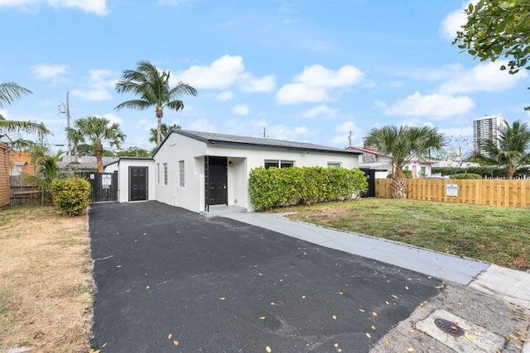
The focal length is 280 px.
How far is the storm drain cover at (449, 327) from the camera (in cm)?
298.8
